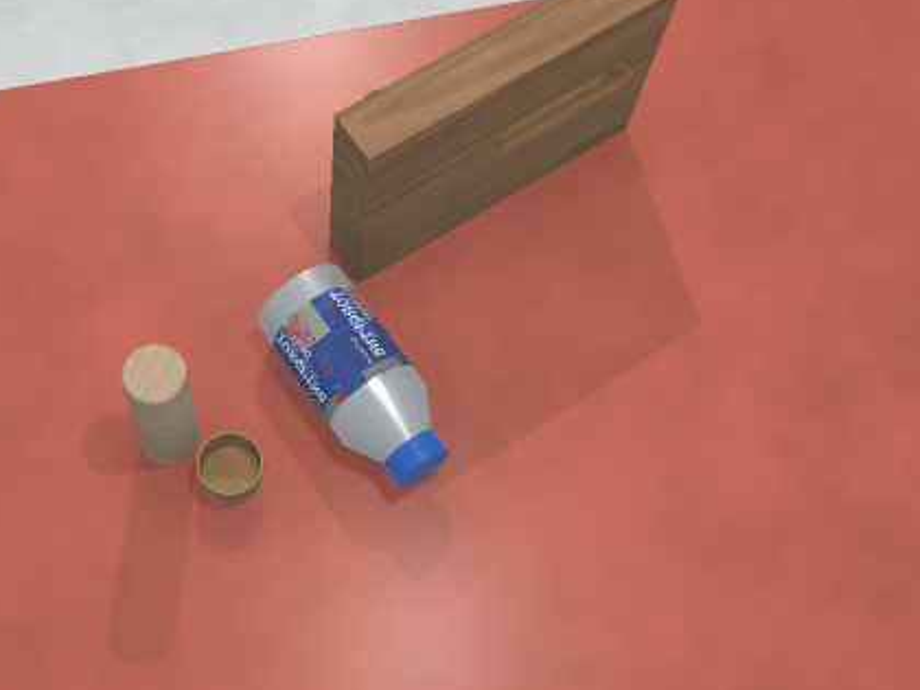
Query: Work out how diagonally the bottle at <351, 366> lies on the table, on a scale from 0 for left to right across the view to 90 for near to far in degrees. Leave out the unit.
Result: 54
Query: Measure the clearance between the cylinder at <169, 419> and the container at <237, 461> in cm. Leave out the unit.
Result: 0.7
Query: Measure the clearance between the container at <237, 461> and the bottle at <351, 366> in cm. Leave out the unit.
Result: 3.5
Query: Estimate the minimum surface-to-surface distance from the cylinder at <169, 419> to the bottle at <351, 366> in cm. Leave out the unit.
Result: 5.2
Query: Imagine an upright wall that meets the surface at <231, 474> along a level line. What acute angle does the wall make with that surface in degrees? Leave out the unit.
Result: 90
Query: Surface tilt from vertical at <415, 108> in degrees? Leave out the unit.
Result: 90
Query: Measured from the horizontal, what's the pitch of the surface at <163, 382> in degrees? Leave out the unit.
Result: 1
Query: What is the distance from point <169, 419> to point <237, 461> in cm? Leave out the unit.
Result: 6.3
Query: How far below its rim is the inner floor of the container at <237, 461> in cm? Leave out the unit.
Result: 1.5
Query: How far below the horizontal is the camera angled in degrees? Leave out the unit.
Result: 64
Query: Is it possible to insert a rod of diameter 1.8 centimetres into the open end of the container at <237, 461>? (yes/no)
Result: yes
